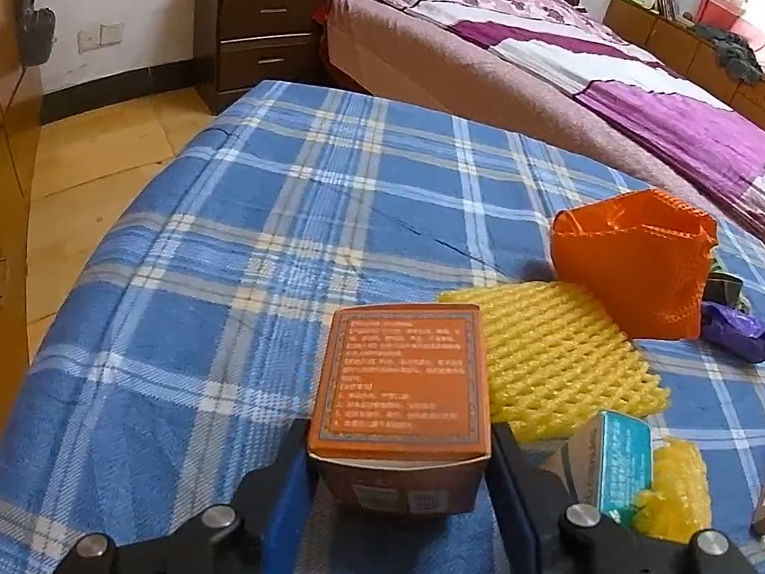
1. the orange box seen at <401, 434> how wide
4.3 centimeters
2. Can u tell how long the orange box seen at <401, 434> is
6.0 centimeters
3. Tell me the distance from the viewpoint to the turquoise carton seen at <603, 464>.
10.9 centimeters
